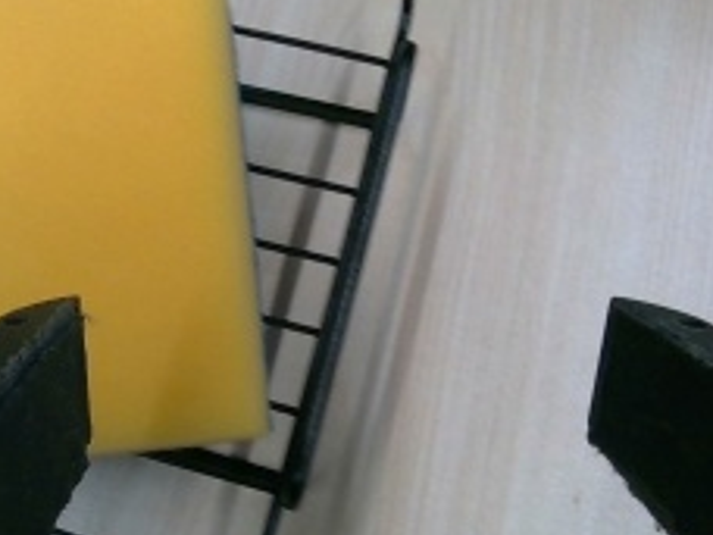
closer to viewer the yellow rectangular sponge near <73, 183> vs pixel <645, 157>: yellow rectangular sponge near <73, 183>
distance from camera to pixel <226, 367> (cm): 11.8
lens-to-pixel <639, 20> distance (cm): 21.5
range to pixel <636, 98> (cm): 20.8
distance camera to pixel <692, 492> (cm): 8.2
